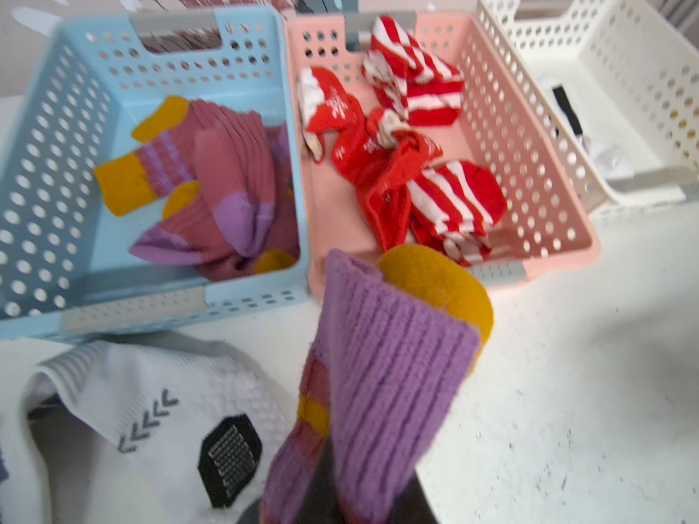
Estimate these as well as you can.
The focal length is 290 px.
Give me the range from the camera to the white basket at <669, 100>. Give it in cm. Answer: 32.7 centimeters
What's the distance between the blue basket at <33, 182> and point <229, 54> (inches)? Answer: 8.5 inches
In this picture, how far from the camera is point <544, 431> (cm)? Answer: 23.1 centimeters
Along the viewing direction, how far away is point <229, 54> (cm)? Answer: 33.1 centimeters
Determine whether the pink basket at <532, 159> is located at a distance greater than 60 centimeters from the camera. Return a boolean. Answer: False
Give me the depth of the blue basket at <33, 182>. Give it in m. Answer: 0.237 meters
